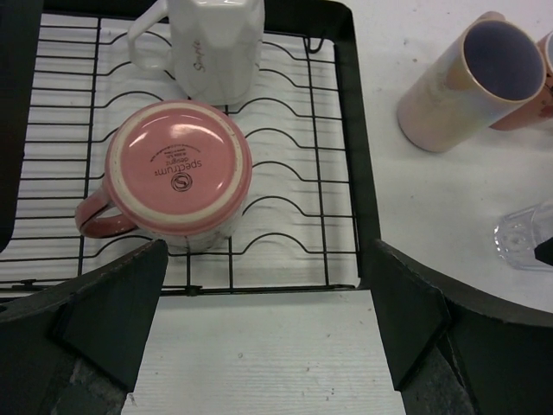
How far across, left or right, is the beige cup at (462, 73) from the jaws? Reply in plain English.
Maybe 16.6 cm right.
Suppose you drive the end effector forward by 13 cm. Would you still come up short of the white cup at (217, 44)?
yes
how far is the upside-down pink cup at (177, 169) away from the gripper tips
Reply in plain English.
About 8.5 cm from the upside-down pink cup at (177, 169).
How far must you still advance to be level with the beige cup at (462, 73)? Reply in plain English.
The beige cup at (462, 73) is 19.8 cm ahead.
